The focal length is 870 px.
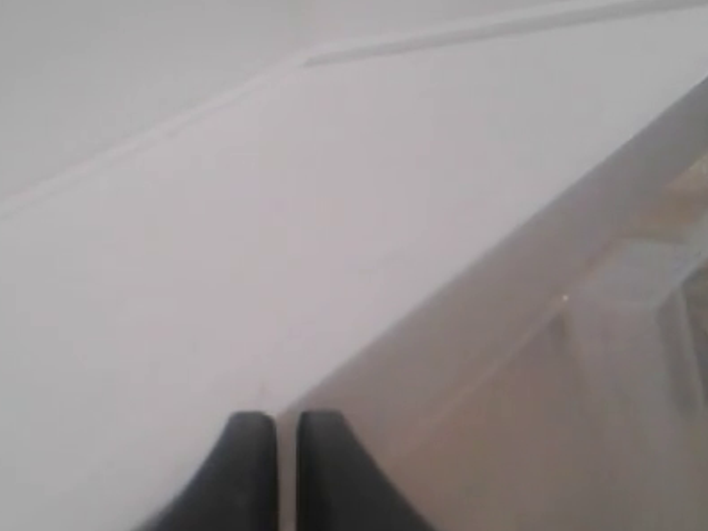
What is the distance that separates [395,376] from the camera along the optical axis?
154mm

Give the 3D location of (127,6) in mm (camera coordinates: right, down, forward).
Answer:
(-93, -106, 356)

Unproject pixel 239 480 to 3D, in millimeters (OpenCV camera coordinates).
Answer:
(-12, 23, 92)

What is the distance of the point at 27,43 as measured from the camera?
0.326m

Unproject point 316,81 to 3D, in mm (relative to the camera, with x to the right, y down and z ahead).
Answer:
(-16, -81, 384)

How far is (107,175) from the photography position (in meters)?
0.338

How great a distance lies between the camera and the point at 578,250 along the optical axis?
7.63 inches

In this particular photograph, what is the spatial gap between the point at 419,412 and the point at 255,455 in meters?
0.066

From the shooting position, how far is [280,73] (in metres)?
0.403

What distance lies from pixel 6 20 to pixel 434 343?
23.9 cm

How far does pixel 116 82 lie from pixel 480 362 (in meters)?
0.240

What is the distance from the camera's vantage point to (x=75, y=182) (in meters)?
0.335

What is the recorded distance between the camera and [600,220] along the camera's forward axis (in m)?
0.199

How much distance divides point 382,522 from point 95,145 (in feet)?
0.974

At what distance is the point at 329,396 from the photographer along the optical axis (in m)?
0.145

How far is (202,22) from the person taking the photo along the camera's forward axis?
1.258ft
